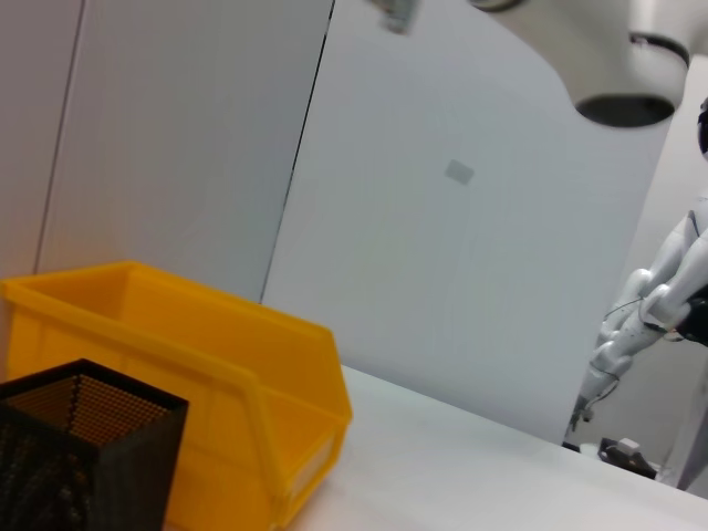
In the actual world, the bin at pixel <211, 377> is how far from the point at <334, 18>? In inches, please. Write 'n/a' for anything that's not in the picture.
Approximately 21.5 inches.

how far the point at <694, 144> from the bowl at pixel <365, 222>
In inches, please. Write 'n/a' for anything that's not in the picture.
n/a

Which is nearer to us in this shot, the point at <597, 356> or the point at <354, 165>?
The point at <354, 165>.

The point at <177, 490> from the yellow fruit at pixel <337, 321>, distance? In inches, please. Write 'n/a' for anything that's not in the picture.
n/a

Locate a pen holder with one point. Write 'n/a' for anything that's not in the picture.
<77, 458>

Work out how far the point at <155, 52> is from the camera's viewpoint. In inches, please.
Approximately 20.4 inches.

